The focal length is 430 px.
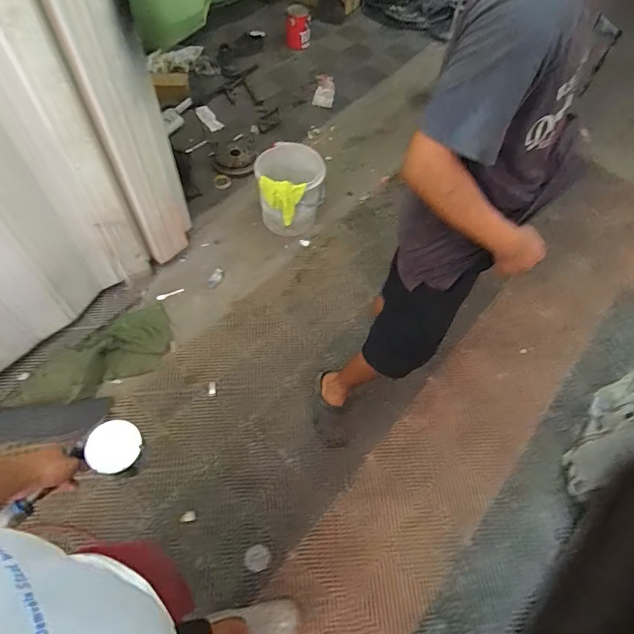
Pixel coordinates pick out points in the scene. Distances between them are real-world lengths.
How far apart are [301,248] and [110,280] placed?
814mm

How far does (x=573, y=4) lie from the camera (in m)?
0.549

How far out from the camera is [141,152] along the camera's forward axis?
4.893ft

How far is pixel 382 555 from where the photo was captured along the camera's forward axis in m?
1.346

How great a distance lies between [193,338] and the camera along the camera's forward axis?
1685mm

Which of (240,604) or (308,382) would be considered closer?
(240,604)

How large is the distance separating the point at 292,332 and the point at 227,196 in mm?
835

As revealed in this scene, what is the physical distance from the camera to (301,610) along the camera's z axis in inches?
49.66

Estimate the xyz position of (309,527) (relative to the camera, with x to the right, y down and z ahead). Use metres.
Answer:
(-0.023, 0.678, 1.375)

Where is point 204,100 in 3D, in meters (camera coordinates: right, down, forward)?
(-0.646, -1.241, 2.444)

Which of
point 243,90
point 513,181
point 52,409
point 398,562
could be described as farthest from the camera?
point 243,90

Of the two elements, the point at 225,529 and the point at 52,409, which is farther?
the point at 52,409

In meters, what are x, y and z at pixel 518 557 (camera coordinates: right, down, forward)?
(0.634, 0.758, 1.344)

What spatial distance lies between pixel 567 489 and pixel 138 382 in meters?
1.552

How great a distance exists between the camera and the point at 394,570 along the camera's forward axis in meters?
1.326

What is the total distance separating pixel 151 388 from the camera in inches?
61.92

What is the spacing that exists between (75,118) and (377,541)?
5.198 feet

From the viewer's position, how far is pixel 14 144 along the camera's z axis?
1224 millimetres

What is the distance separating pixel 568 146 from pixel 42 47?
4.103ft

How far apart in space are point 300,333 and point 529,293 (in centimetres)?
103.9

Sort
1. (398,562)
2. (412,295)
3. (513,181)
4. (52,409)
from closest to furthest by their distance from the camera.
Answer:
(513,181), (412,295), (398,562), (52,409)

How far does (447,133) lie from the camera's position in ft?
2.197

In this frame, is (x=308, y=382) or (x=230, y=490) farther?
(x=308, y=382)
